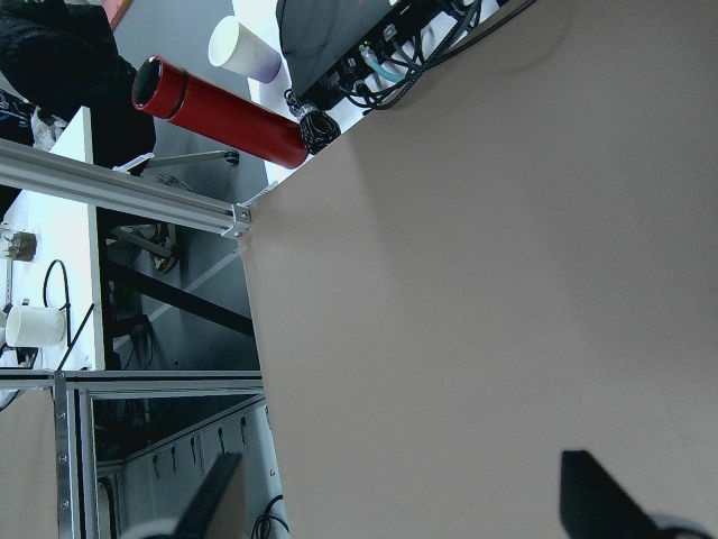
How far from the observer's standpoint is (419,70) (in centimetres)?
52.5

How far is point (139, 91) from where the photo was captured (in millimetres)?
614

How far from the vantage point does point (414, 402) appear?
0.489 m

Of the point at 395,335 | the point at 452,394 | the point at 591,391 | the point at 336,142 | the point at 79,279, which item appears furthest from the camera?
the point at 79,279

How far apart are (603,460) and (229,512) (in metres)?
0.315

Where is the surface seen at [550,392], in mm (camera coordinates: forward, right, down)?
(391, 143, 90)

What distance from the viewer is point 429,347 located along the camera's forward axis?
0.486 metres

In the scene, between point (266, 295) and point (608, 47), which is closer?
point (608, 47)

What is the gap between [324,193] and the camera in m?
0.629

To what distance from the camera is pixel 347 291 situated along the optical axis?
577 mm

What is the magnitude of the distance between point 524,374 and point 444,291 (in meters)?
0.108

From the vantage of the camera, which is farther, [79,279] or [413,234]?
[79,279]

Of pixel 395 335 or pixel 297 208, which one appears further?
pixel 297 208

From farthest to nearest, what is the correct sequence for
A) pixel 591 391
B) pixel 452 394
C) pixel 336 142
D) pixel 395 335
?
1. pixel 336 142
2. pixel 395 335
3. pixel 452 394
4. pixel 591 391

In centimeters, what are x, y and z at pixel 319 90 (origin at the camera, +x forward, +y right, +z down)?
(64.1, -5.0, -22.3)

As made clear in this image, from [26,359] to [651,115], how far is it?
1.588 meters

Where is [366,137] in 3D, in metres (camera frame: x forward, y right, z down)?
(0.583, 0.007, -0.151)

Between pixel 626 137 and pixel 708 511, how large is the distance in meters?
0.254

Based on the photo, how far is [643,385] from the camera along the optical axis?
1.132ft

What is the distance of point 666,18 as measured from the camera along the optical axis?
384 mm

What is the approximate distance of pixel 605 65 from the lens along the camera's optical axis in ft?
1.344

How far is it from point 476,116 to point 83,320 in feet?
3.561

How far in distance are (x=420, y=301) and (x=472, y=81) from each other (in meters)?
0.216
